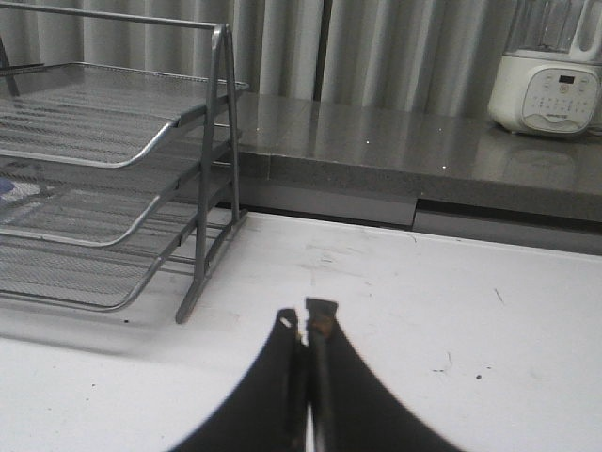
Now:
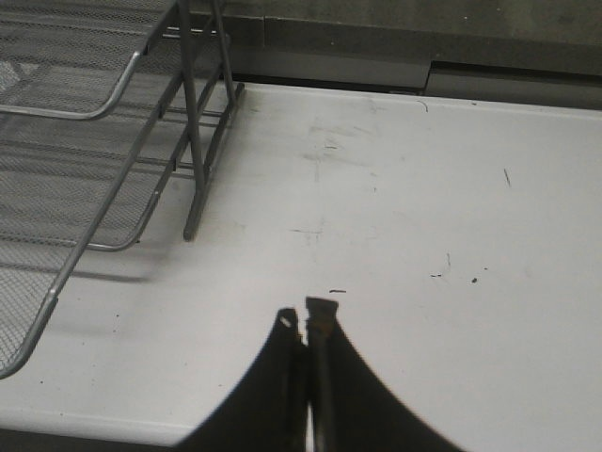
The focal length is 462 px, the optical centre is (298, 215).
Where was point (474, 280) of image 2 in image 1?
[478, 376]
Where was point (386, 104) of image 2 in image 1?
[377, 234]
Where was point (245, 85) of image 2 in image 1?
[248, 212]
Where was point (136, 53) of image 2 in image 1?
[167, 124]
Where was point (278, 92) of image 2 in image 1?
[278, 220]
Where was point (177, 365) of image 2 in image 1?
[152, 436]
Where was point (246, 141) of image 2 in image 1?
[246, 251]
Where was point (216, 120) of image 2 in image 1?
[218, 232]
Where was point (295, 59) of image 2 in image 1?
[295, 193]
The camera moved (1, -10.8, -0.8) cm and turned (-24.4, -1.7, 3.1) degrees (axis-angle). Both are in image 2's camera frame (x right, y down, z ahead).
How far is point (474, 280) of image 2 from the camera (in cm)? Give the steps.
In image 1: (478, 376)
Lens distortion: small
With the camera's turn undone = (478, 376) rotated by (24.4, 1.7, -3.1) degrees = (488, 164)
Parallax in y = 164 - 280 = -116 px
Pixels from centre = 164 - 215 = -51 px
Depth = (focal length × move down - pixels from centre × move ahead) / parallax = (462 × (-10.8) - (-51) × (-0.8)) / (-116) = (-4989.6 - 40.8) / (-116) = -5030.4 / (-116) = 43.4 cm
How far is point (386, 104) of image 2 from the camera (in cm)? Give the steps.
In image 1: (377, 234)
Lens distortion: small
With the camera's turn undone = (377, 234) rotated by (24.4, 1.7, -3.1) degrees = (394, 22)
Parallax in y = 22 - 104 = -82 px
Pixels from centre = 22 - 215 = -193 px
Depth = (focal length × move down - pixels from centre × move ahead) / parallax = (462 × (-10.8) - (-193) × (-0.8)) / (-82) = (-4989.6 - 154.4) / (-82) = -5144 / (-82) = 62.7 cm
